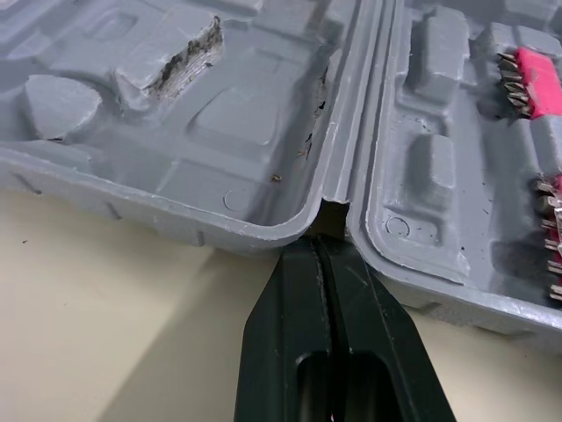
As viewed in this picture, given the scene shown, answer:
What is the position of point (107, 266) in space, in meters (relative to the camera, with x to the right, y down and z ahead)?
(-0.049, 0.015, 0.094)

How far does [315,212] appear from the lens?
0.08m

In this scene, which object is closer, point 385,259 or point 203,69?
point 385,259

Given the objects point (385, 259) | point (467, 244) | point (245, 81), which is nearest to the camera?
point (385, 259)

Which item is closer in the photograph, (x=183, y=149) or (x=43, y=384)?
(x=43, y=384)

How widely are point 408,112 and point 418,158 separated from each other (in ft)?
0.08

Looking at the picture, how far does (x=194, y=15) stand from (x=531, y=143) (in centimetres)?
12.8

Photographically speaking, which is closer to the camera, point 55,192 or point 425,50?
point 55,192

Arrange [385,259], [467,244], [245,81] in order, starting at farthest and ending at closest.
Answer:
[245,81], [467,244], [385,259]

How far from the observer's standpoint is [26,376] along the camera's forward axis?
0.08 meters

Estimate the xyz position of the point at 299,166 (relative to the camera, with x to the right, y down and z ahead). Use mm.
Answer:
(5, -13, 102)

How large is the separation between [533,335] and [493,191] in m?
0.05

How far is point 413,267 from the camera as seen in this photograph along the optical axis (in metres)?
0.07

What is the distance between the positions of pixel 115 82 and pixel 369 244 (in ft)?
0.30

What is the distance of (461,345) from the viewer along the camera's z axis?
90 mm

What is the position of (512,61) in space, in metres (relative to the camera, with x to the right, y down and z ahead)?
(0.095, -0.063, 0.143)

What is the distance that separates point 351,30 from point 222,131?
6.6 cm

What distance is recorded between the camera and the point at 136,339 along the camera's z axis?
0.283ft

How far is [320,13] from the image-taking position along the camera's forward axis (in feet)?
0.51

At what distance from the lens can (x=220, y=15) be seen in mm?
150

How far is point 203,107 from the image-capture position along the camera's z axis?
11.7 centimetres

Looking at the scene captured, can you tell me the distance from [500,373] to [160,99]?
5.01 inches

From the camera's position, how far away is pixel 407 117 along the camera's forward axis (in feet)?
0.42
